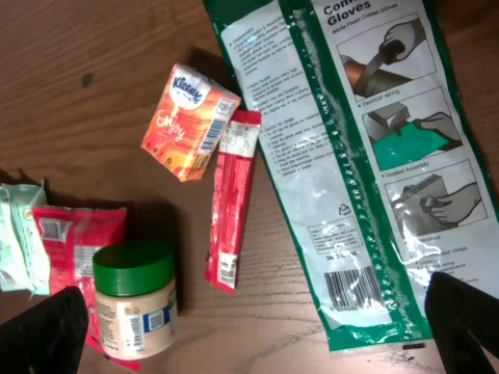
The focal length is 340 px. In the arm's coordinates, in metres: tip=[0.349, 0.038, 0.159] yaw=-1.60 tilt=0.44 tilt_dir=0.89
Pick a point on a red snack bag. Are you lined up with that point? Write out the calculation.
Red snack bag: at (233, 176)
Spot straight below the gripper: (326, 201)
Gap right in the image: about -0.071 m
Gap up in the image: about 0.014 m
Image right, in the arm's axes = (cos(yaw), sin(yaw)) = (cos(-1.60), sin(-1.60)) = (-0.029, -1.000)
Image up, in the arm's axes = (-sin(yaw), cos(yaw)) = (1.000, -0.029)
Move = gap right * image right + gap up * image up = -0.071 * (-0.029, -1.000) + 0.014 * (1.000, -0.029) = (0.016, 0.071) m
Target = tip + move = (0.349, 0.038) + (0.016, 0.071) = (0.365, 0.109) m
Length of the move = sqrt(0.016^2 + 0.071^2) = 0.073 m
Lined up (within 0.02 m)? 0.073 >= 0.02, so no
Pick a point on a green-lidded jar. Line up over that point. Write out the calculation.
Green-lidded jar: at (133, 264)
Spot straight below the gripper: (326, 201)
Gap right in the image: about -0.142 m
Gap up in the image: about -0.056 m
Image right, in the arm's axes = (cos(yaw), sin(yaw)) = (cos(-1.60), sin(-1.60)) = (-0.029, -1.000)
Image up, in the arm's axes = (-sin(yaw), cos(yaw)) = (1.000, -0.029)
Move = gap right * image right + gap up * image up = -0.142 * (-0.029, -1.000) + (-0.056) * (1.000, -0.029) = (-0.052, 0.144) m
Target = tip + move = (0.349, 0.038) + (-0.052, 0.144) = (0.297, 0.182) m
Length of the move = sqrt((-0.052)^2 + 0.144^2) = 0.153 m
Lined up already (within 0.02 m)? 0.153 >= 0.02, so no
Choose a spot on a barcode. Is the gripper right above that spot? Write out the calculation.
Barcode: at (352, 287)
Spot straight below the gripper: (326, 201)
Gap right in the image: about 0.022 m
Gap up in the image: about -0.062 m
Image right, in the arm's axes = (cos(yaw), sin(yaw)) = (cos(-1.60), sin(-1.60)) = (-0.029, -1.000)
Image up, in the arm's axes = (-sin(yaw), cos(yaw)) = (1.000, -0.029)
Move = gap right * image right + gap up * image up = 0.022 * (-0.029, -1.000) + (-0.062) * (1.000, -0.029) = (-0.063, -0.020) m
Target = tip + move = (0.349, 0.038) + (-0.063, -0.020) = (0.286, 0.018) m
Length of the move = sqrt((-0.063)^2 + (-0.020)^2) = 0.066 m
Lined up (within 0.02 m)? 0.066 >= 0.02, so no
